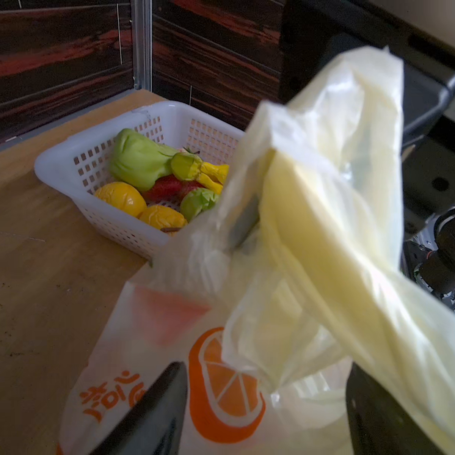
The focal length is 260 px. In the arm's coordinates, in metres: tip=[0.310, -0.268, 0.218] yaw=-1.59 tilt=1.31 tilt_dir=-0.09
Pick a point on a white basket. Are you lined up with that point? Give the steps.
White basket: at (72, 166)
Where the gripper would land if lowered vertically: below the picture
Gap right in the picture ≈ -0.202 m
Gap up in the picture ≈ 0.235 m
Picture right, in the arm's axes = (cos(yaw), sin(yaw)) = (cos(-1.59), sin(-1.59)) = (-0.019, -1.000)
Picture up, in the arm's axes = (-sin(yaw), cos(yaw)) = (1.000, -0.019)
Move = gap right * picture right + gap up * picture up = -0.202 * (-0.019, -1.000) + 0.235 * (1.000, -0.019) = (0.239, 0.198) m
New position = tip + move = (0.310, -0.268) + (0.239, 0.198) = (0.549, -0.070) m
Distance to move = sqrt(0.239^2 + 0.198^2) = 0.310 m
Lined up (within 0.02 m)? 0.310 >= 0.02, so no
